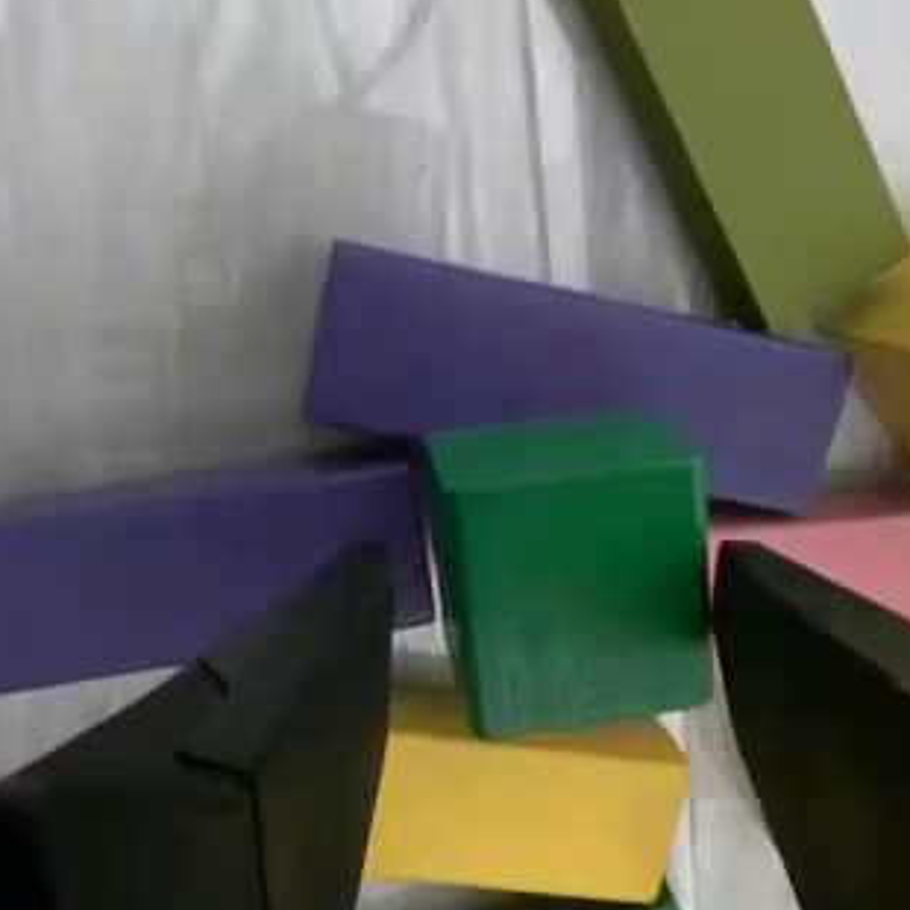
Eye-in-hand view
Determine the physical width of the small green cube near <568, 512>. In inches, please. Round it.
1

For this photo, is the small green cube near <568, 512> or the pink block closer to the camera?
small green cube

